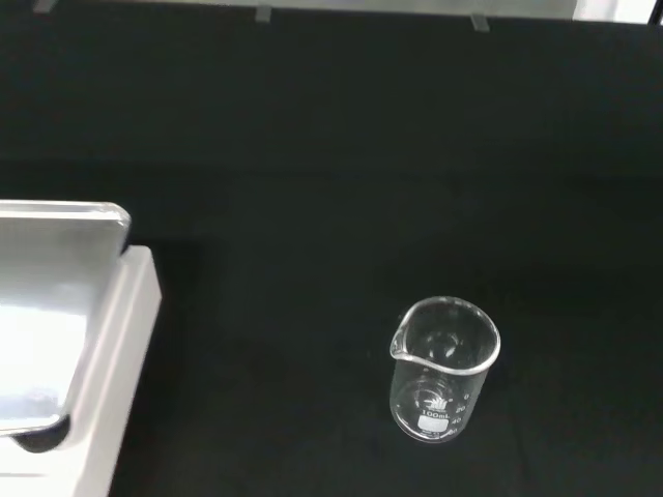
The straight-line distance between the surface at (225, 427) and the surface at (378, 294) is 14.5 centimeters.
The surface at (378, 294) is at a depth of 45.7 centimeters.
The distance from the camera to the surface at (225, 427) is 37.7 centimeters.
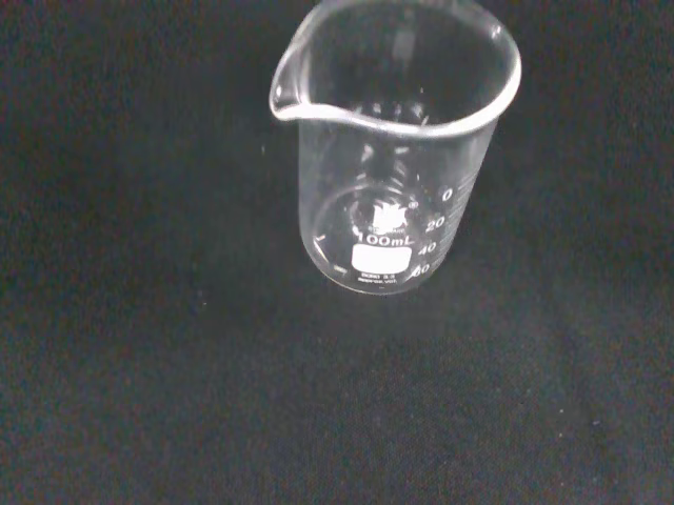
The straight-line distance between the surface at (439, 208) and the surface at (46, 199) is 13.2 centimeters.
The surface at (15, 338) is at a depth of 18.8 centimeters.
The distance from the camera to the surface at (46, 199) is 21.5 centimeters.
